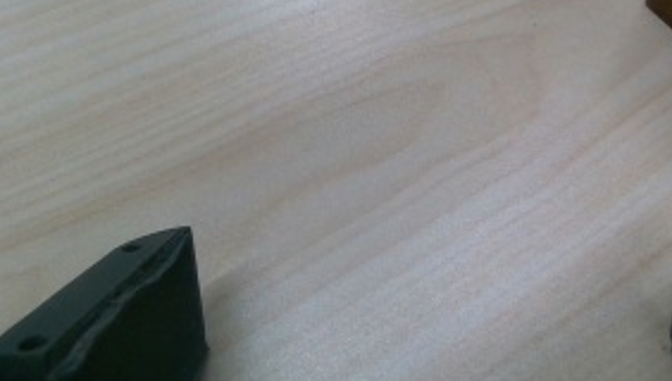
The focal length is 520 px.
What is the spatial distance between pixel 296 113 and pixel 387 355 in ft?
0.20

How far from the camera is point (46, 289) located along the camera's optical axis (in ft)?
0.36

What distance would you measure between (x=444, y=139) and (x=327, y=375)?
0.195 feet

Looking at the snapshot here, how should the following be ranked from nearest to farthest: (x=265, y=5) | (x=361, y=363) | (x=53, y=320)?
(x=53, y=320), (x=361, y=363), (x=265, y=5)

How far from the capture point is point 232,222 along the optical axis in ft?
0.38

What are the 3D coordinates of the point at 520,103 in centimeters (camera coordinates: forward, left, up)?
(12.4, -4.5, 2.1)

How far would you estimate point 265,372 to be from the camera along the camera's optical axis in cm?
9.8

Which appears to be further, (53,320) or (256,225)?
(256,225)

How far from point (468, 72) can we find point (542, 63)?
2.0 centimetres

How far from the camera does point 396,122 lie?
0.12 metres

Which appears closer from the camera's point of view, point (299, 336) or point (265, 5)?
point (299, 336)

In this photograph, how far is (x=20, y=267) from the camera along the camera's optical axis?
0.11 meters

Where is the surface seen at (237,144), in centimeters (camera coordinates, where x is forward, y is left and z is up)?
(12.6, 2.3, 1.1)

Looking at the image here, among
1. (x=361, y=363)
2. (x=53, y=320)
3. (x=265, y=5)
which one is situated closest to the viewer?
(x=53, y=320)

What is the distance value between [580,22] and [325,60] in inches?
2.73

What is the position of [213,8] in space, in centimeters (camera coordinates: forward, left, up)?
(14.9, 3.3, 5.0)

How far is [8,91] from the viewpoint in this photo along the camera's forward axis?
0.459ft

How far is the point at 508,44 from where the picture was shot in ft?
0.44

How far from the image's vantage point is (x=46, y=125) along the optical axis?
13.3cm

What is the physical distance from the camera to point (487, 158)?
0.12 m

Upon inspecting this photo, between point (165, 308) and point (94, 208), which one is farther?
point (94, 208)

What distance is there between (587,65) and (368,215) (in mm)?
70

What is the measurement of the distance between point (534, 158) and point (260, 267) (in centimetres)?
6.6
